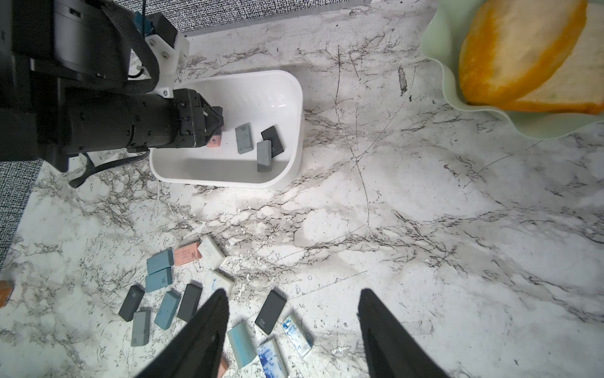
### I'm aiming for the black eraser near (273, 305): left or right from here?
Left

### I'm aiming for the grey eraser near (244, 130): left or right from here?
Left

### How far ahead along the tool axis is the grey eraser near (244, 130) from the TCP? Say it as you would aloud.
Thirty centimetres

